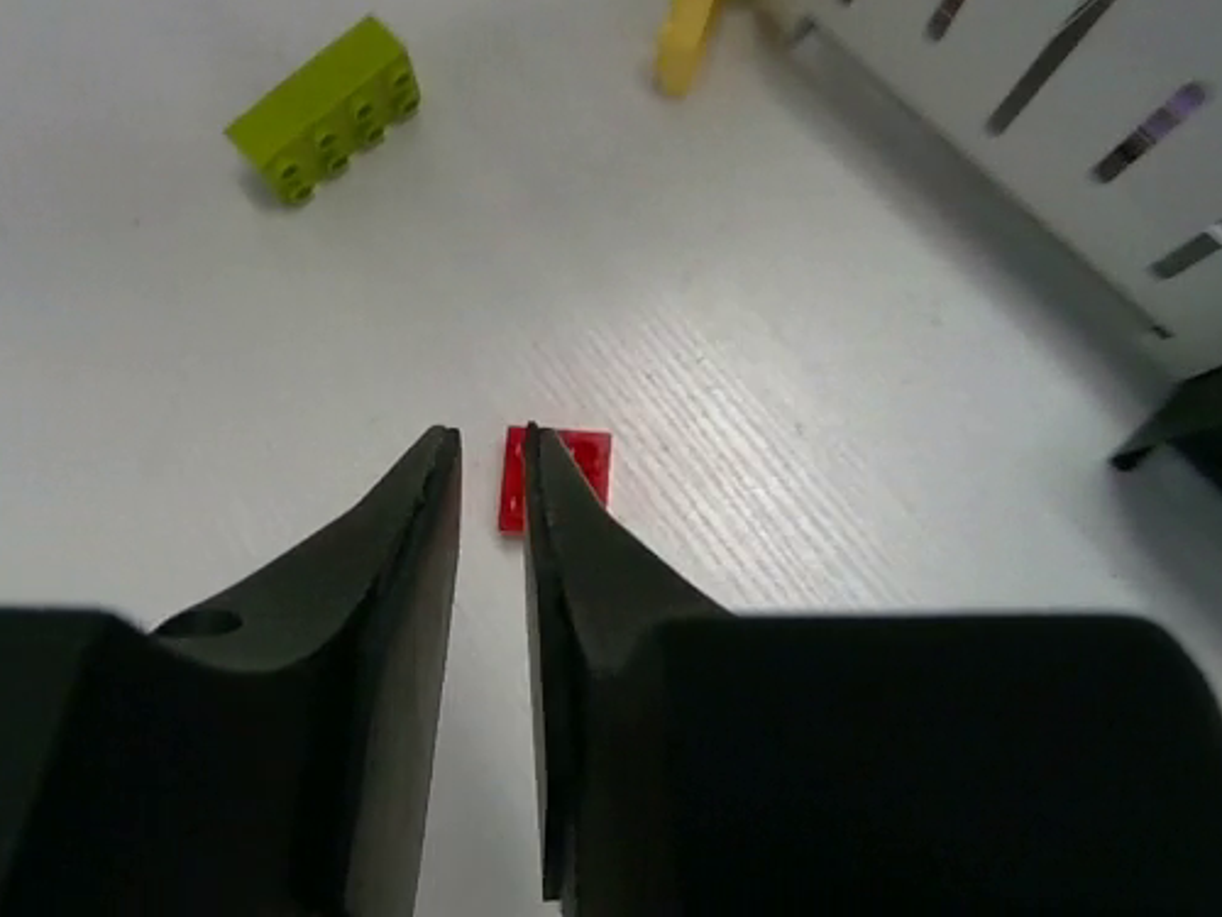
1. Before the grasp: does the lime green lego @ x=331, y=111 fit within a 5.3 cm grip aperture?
Yes
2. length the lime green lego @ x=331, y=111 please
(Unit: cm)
6.2 cm
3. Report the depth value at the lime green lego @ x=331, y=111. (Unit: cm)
31.2 cm
